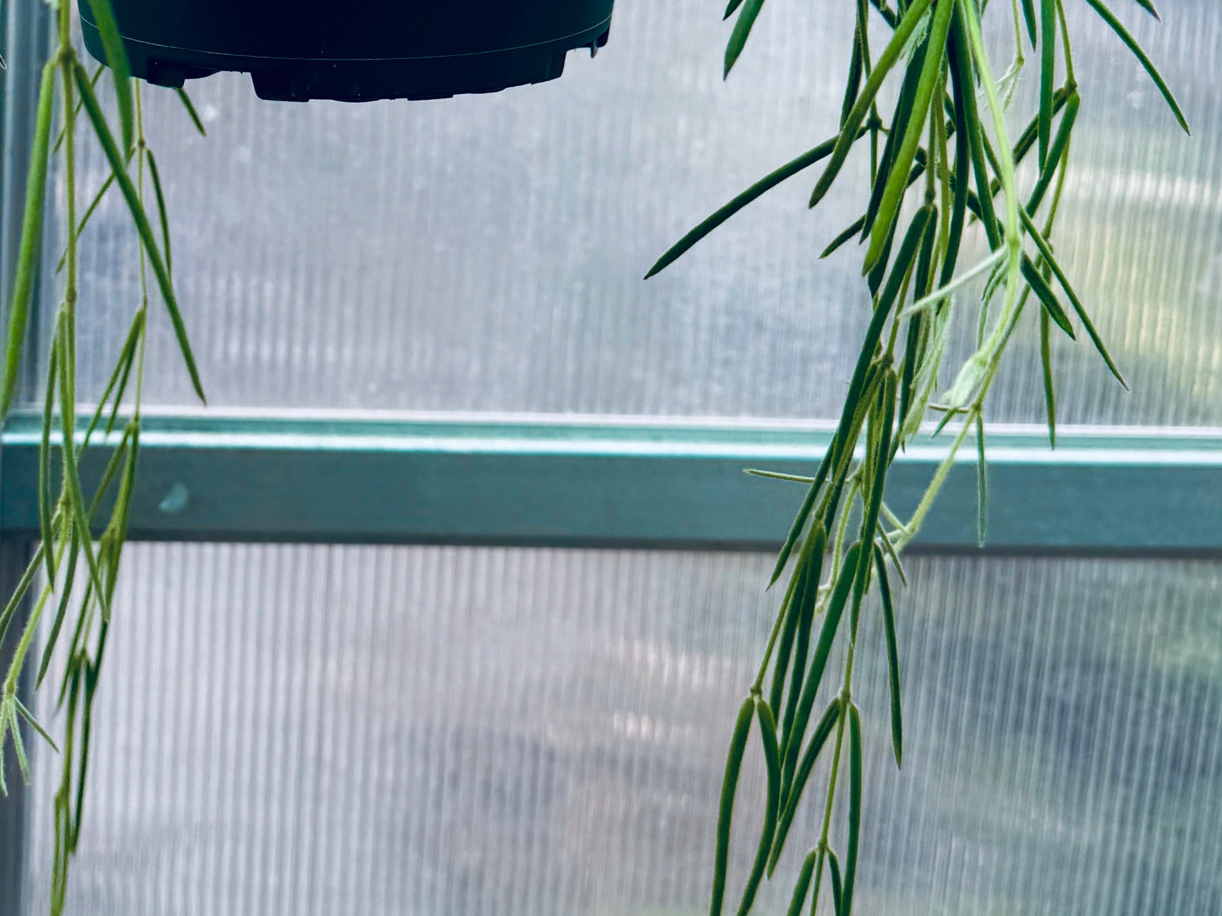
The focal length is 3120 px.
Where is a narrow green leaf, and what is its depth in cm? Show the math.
Position in the image: (27, 234)
Edges: (4, 412), (50, 56)
Size in the image = √((50 - 4)² + (412 - 56)²) = 359 px
Physical size ≈ 6.5 cm
Distance = focal length · physical size / size in the image = 3120 · 6.5 / 359 = 56.5 cm
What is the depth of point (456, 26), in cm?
68.7
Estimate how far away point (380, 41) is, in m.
0.682
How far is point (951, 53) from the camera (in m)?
0.648
